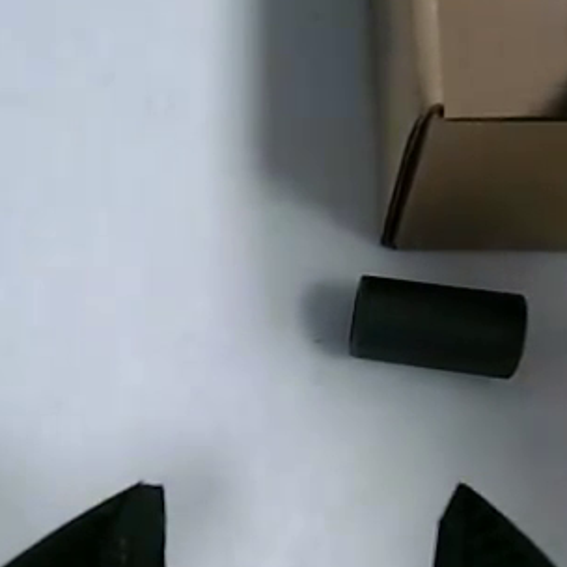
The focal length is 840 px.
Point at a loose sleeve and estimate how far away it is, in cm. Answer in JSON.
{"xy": [439, 325], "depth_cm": 17.8}
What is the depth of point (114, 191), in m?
0.21
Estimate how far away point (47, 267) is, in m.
0.20
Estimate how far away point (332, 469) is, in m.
0.18
